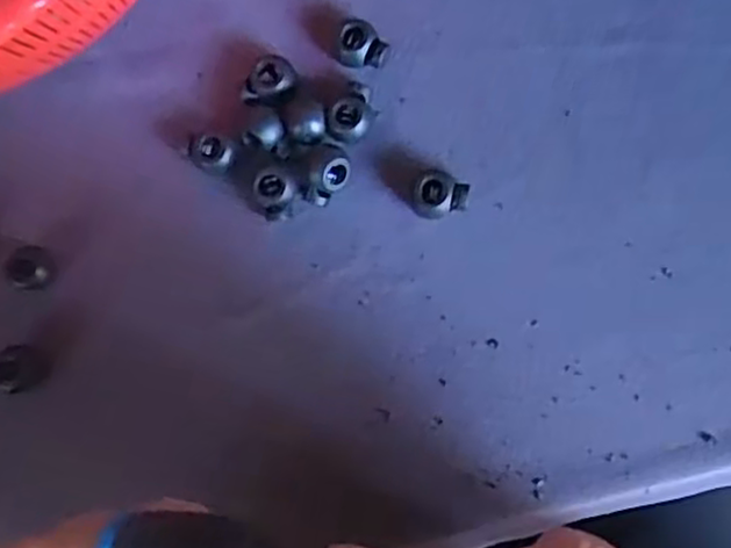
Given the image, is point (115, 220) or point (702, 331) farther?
point (115, 220)

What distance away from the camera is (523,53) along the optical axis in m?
0.267

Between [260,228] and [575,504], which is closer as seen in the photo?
[575,504]

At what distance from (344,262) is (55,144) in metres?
0.112

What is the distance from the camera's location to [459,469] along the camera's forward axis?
0.253m

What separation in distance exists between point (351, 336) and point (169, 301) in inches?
2.48

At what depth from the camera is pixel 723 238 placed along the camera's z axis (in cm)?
24.9

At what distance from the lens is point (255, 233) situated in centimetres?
27.3

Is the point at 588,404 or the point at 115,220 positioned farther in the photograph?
the point at 115,220

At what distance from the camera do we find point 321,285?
26.9 centimetres

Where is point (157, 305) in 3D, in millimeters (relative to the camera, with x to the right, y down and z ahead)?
(-70, 11, 275)

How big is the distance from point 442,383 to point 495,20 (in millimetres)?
122

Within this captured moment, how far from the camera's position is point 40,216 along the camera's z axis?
11.30 inches

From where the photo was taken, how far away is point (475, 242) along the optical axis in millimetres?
261

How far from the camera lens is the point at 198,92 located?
28.3 centimetres

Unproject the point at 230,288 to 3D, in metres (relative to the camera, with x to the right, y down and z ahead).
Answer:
(-0.045, 0.005, 0.273)

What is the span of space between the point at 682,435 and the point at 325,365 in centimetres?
11.3

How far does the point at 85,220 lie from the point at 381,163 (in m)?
0.104

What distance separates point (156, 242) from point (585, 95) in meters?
0.150

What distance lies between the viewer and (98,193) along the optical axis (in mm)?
282

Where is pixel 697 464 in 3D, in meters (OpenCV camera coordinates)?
(0.100, 0.058, 0.242)
